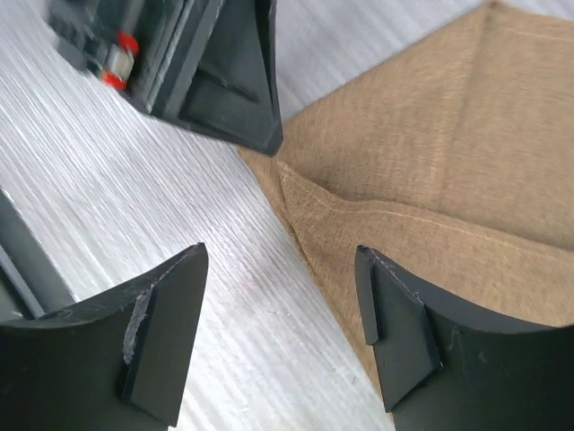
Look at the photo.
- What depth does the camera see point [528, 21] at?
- Roughly 25.9 cm
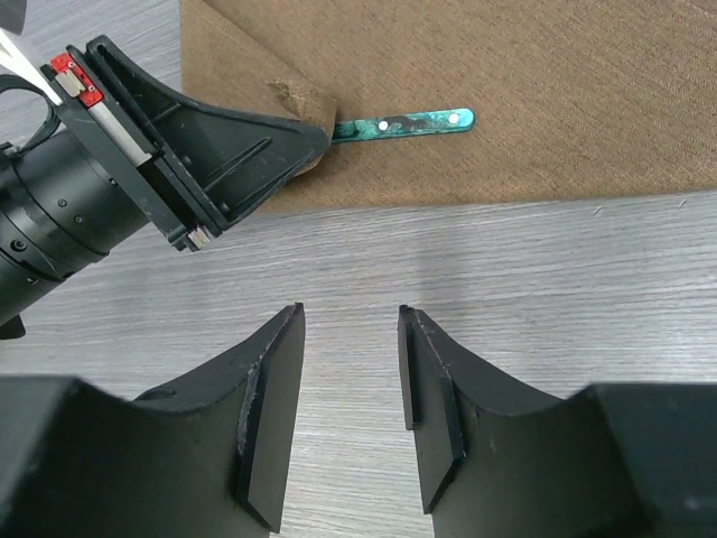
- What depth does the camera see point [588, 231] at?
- Roughly 24.2 cm
